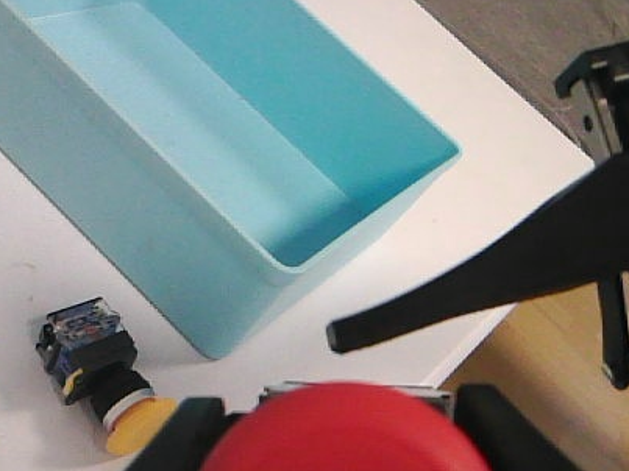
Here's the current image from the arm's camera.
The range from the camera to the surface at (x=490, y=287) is 6 inches.
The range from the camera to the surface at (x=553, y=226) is 6 inches.
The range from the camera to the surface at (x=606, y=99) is 7 inches.
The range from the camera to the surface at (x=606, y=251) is 6 inches.
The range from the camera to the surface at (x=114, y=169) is 17 inches.
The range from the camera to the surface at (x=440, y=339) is 23 inches.
